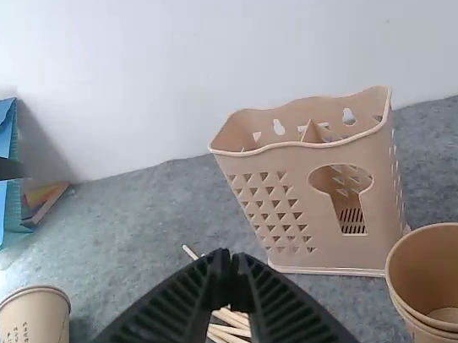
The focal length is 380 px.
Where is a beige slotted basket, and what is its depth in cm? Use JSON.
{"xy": [313, 193], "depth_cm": 31.2}
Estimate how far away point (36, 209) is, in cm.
69.4
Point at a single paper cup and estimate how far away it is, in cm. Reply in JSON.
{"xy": [34, 328], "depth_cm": 36.8}
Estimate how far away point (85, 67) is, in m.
0.602
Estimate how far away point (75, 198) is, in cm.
70.6
